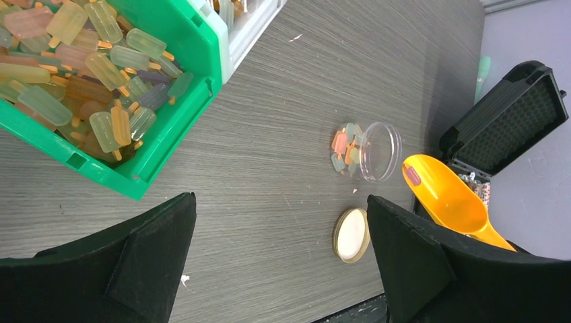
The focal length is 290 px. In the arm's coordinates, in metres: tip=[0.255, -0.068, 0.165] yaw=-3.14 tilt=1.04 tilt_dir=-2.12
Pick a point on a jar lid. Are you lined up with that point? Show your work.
Jar lid: at (351, 238)
Going straight down, the gripper lands at: (170, 176)
Offset right in the picture: about 0.280 m
Offset up in the picture: about -0.116 m
Picture right, in the arm's axes = (cos(yaw), sin(yaw)) = (cos(-3.14), sin(-3.14)) = (-1.000, -0.002)
Picture up, in the arm's axes = (-sin(yaw), cos(yaw)) = (0.002, -1.000)
Move = offset right * picture right + offset up * picture up = 0.280 * (-1.000, -0.002) + (-0.116) * (0.002, -1.000) = (-0.280, 0.115) m
Target = tip + move = (0.255, -0.068) + (-0.280, 0.115) = (-0.025, 0.047) m
Distance to move = sqrt((-0.280)^2 + 0.115^2) = 0.303 m
Lined up (within 0.02 m)? 0.303 >= 0.02, so no
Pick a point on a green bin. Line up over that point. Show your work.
Green bin: at (167, 18)
Going straight down, the gripper lands at: (170, 176)
Offset right in the picture: about -0.023 m
Offset up in the picture: about 0.114 m
Picture right, in the arm's axes = (cos(yaw), sin(yaw)) = (cos(-3.14), sin(-3.14)) = (-1.000, -0.002)
Picture up, in the arm's axes = (-sin(yaw), cos(yaw)) = (0.002, -1.000)
Move = offset right * picture right + offset up * picture up = -0.023 * (-1.000, -0.002) + 0.114 * (0.002, -1.000) = (0.023, -0.114) m
Target = tip + move = (0.255, -0.068) + (0.023, -0.114) = (0.278, -0.182) m
Distance to move = sqrt(0.023^2 + (-0.114)^2) = 0.116 m
Lined up to begin with (within 0.02 m)? 0.116 >= 0.02, so no
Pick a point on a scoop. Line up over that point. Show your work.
Scoop: at (452, 204)
Going straight down, the gripper lands at: (170, 176)
Offset right in the picture: about 0.309 m
Offset up in the picture: about -0.047 m
Picture right, in the arm's axes = (cos(yaw), sin(yaw)) = (cos(-3.14), sin(-3.14)) = (-1.000, -0.002)
Picture up, in the arm's axes = (-sin(yaw), cos(yaw)) = (0.002, -1.000)
Move = offset right * picture right + offset up * picture up = 0.309 * (-1.000, -0.002) + (-0.047) * (0.002, -1.000) = (-0.309, 0.046) m
Target = tip + move = (0.255, -0.068) + (-0.309, 0.046) = (-0.054, -0.022) m
Distance to move = sqrt((-0.309)^2 + 0.046^2) = 0.312 m
Lined up to begin with (within 0.02 m)? 0.312 >= 0.02, so no
